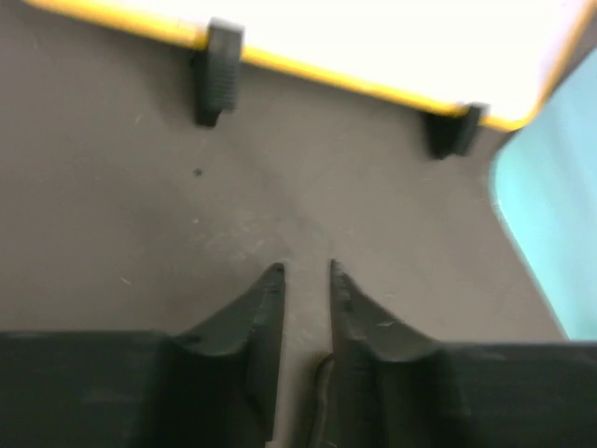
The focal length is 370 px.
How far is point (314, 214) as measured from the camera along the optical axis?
0.192 meters

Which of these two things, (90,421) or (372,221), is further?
(372,221)

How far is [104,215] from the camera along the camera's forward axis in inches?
5.69

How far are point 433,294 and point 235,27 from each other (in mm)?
182

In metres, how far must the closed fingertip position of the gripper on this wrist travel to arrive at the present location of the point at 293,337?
0.046

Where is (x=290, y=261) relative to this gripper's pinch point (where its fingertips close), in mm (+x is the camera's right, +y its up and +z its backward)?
(-7, 1, -33)

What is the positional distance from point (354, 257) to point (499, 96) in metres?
0.137

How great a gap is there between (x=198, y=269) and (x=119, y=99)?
7.9cm

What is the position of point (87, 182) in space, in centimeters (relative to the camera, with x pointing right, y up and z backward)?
(-8.6, 1.7, -14.3)

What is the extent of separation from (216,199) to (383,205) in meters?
0.099

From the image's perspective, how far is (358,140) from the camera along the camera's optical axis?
0.695ft

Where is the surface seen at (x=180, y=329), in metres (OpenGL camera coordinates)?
(-0.052, -0.044, -0.153)

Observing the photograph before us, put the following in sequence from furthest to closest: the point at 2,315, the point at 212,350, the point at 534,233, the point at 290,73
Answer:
1. the point at 534,233
2. the point at 290,73
3. the point at 2,315
4. the point at 212,350

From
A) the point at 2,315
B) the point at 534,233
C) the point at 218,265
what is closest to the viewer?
the point at 2,315

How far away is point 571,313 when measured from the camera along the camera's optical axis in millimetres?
298

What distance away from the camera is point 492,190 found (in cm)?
26.8

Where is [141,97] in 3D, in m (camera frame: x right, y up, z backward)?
(-0.070, 0.055, -0.157)

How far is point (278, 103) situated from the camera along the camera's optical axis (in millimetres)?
189

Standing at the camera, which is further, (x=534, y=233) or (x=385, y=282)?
(x=534, y=233)

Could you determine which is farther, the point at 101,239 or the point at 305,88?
the point at 305,88

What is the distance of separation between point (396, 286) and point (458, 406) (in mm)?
188

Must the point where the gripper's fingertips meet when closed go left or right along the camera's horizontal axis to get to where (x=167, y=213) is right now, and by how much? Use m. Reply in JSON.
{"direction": "left", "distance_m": 0.059}

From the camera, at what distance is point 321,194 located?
7.69 inches

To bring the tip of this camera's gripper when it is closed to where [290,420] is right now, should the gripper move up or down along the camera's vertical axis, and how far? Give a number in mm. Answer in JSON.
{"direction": "down", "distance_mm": 73}

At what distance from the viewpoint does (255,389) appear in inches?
3.03

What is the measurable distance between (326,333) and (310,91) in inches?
5.09

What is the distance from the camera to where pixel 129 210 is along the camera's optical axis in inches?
5.88
